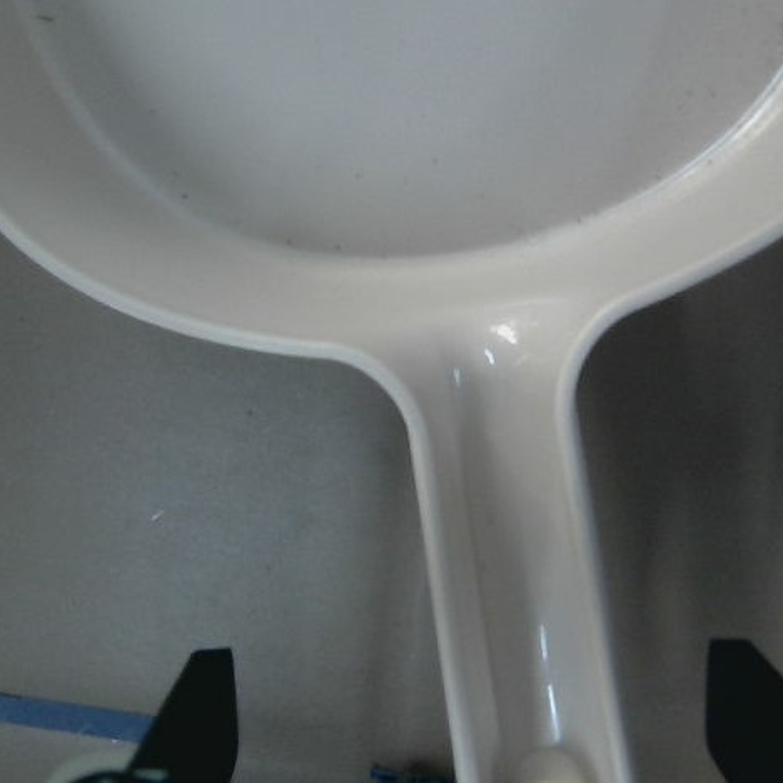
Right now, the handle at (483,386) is 6 cm from the gripper tips.
